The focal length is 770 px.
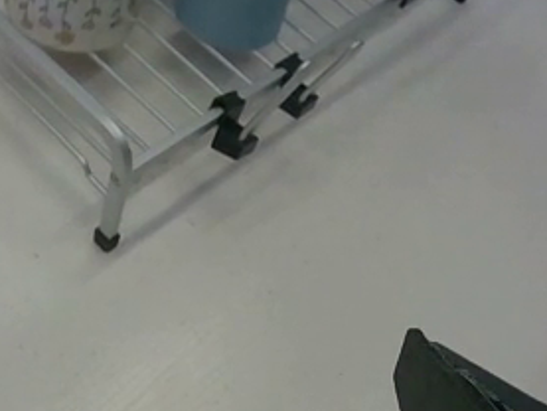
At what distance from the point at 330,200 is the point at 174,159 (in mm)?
112

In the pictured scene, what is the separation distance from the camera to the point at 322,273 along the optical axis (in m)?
0.505

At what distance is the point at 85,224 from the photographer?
476 mm

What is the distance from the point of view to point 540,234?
580 millimetres

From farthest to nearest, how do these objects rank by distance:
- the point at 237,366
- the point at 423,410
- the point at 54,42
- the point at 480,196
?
1. the point at 480,196
2. the point at 54,42
3. the point at 237,366
4. the point at 423,410

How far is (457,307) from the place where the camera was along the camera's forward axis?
1.708 ft

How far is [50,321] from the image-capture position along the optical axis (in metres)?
0.433

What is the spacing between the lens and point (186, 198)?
50.9 centimetres

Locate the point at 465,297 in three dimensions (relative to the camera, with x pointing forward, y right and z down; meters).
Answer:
(0.527, 0.129, 0.063)

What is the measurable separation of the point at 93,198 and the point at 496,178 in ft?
1.001

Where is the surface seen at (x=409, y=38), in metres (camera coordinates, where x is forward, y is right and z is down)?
(0.666, 0.113, -0.138)

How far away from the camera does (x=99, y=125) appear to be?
402 millimetres

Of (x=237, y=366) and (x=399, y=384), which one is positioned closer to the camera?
(x=399, y=384)

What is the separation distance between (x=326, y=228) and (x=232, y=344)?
0.115 metres

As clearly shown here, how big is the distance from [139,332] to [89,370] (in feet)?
0.123

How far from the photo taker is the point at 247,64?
588 mm

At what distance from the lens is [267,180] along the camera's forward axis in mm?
537

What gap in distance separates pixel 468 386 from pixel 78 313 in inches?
14.00

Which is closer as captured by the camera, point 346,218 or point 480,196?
point 346,218

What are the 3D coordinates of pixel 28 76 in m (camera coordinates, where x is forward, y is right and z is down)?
(0.530, -0.169, -0.089)

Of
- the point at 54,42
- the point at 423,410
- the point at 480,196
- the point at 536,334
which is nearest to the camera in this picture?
the point at 423,410

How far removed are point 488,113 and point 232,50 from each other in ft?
0.754

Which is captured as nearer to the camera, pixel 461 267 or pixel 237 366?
pixel 237 366
